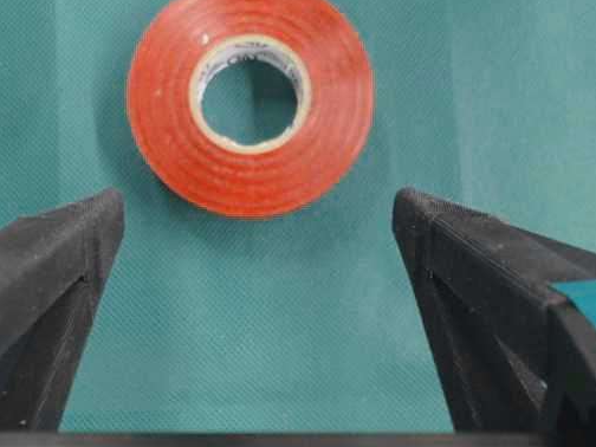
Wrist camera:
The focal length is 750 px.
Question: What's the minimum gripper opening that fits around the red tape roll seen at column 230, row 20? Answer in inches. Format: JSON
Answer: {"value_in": 2.9}

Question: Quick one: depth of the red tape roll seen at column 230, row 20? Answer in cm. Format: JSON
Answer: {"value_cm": 22.8}

